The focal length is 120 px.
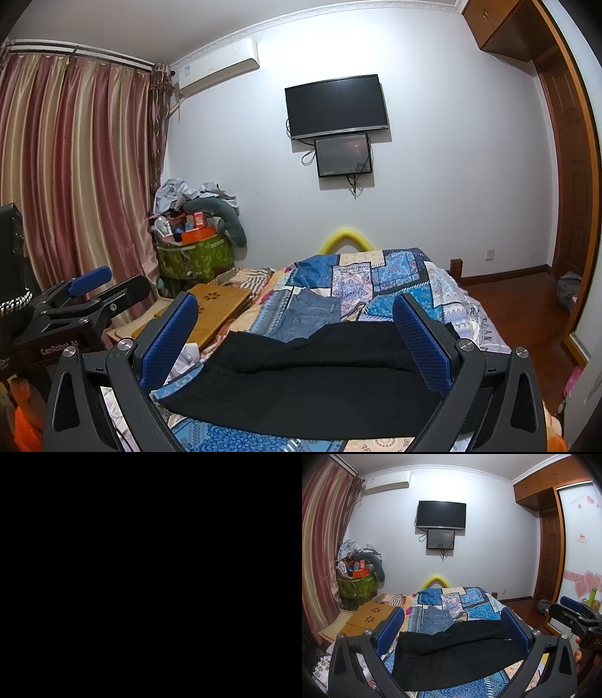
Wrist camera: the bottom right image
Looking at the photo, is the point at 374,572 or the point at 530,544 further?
the point at 530,544

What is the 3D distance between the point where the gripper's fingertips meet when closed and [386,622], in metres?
0.075

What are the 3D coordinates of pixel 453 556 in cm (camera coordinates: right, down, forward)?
(2.5, -28.1, 174.7)

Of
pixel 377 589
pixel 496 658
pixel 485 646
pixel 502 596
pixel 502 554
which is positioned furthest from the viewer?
pixel 502 596

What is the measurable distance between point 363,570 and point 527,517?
3.058 meters

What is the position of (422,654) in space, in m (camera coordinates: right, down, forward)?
(-0.124, 0.322, 0.374)

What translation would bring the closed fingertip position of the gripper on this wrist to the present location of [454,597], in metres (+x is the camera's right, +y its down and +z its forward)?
(0.016, 0.160, 0.854)

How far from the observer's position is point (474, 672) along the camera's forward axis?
0.831ft

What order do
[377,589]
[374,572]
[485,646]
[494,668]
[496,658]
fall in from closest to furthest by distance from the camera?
1. [494,668]
2. [496,658]
3. [485,646]
4. [374,572]
5. [377,589]

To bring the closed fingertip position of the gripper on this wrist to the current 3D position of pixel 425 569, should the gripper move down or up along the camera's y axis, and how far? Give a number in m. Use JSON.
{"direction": "up", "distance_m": 0.118}

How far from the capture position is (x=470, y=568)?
1.831 metres

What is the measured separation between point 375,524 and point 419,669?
6.441 ft

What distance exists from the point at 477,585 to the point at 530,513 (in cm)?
198.0

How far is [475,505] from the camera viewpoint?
1616mm

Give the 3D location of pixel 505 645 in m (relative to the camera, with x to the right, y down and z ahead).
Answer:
(0.226, 0.304, 0.389)

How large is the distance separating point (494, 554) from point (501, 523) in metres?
0.593

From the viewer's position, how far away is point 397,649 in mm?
383

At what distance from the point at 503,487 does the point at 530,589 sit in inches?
89.49

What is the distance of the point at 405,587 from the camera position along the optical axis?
1719 mm

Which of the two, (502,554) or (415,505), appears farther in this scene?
(502,554)

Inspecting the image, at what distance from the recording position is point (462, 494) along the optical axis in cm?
154.3

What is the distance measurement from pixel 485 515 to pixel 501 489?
759 mm

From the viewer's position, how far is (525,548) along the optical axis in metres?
1.940

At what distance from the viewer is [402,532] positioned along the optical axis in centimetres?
153.8

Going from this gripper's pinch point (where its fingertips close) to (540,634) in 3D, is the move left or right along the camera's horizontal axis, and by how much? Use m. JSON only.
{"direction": "right", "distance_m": 0.063}

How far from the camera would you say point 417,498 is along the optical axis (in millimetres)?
1451

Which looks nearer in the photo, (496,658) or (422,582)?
(496,658)
